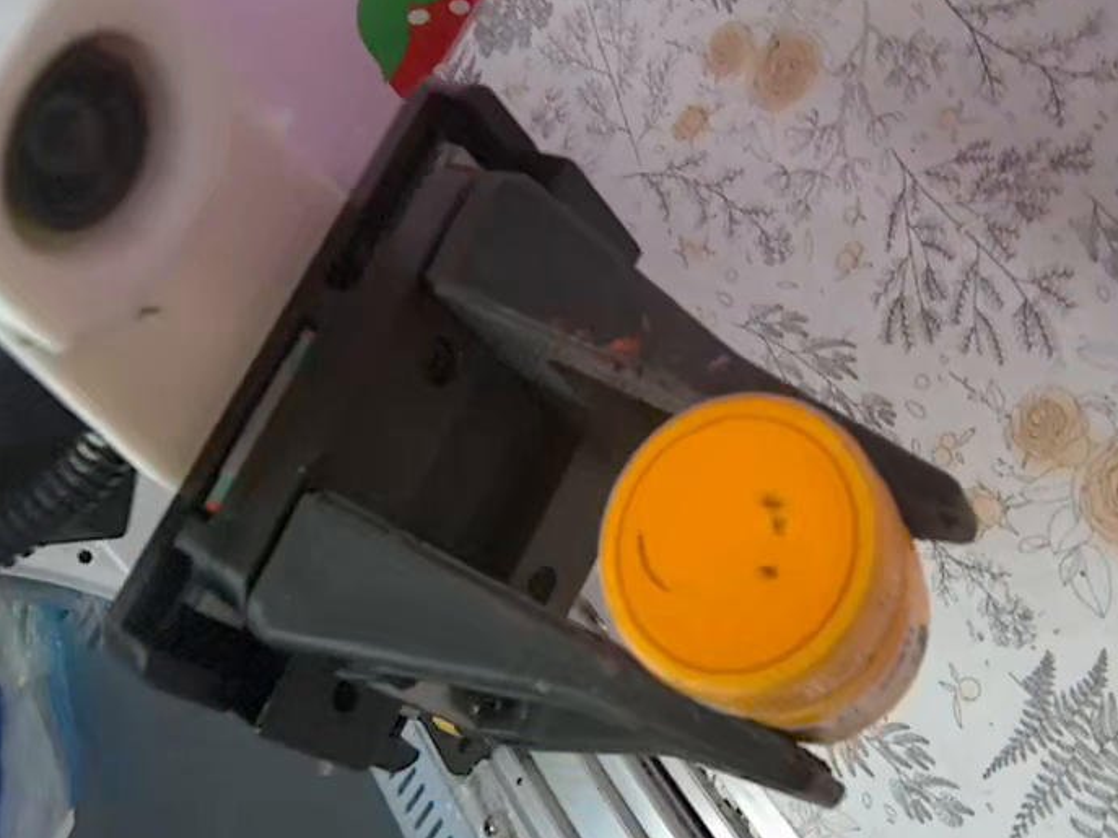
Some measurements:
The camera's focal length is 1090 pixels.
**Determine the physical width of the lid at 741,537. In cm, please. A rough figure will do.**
It's about 3 centimetres across.

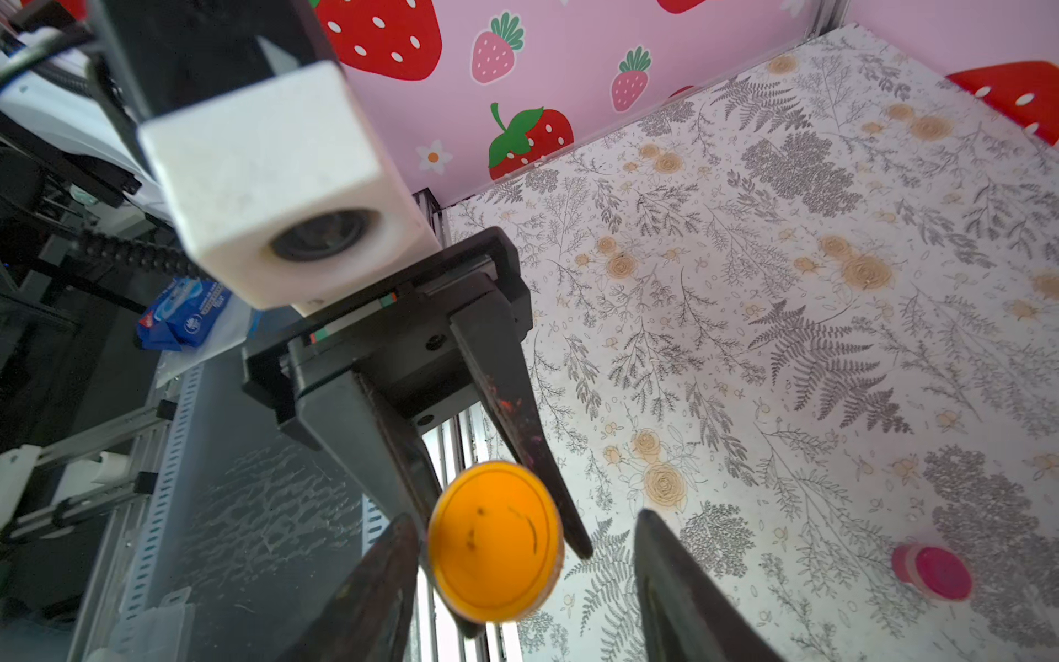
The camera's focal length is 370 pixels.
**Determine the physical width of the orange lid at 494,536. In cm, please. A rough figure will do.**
It's about 3 centimetres across.

